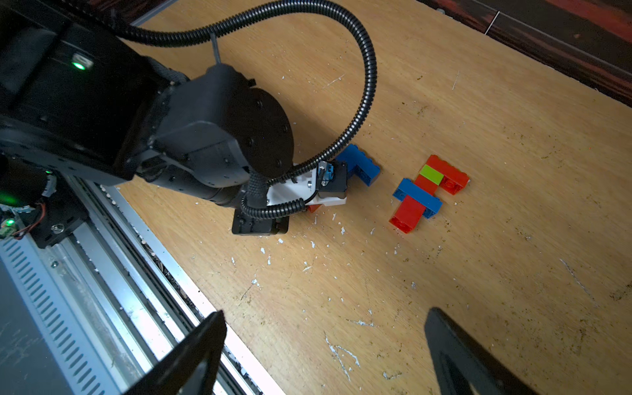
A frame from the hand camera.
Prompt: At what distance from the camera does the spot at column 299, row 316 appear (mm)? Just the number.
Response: 304

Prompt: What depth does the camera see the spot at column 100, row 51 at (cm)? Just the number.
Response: 13.0

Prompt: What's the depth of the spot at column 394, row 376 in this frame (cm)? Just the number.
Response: 27.9

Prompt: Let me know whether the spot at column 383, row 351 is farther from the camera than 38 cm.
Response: no

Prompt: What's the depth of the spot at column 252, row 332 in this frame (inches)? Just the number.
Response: 11.8

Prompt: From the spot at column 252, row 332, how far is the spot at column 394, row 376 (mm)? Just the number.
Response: 191

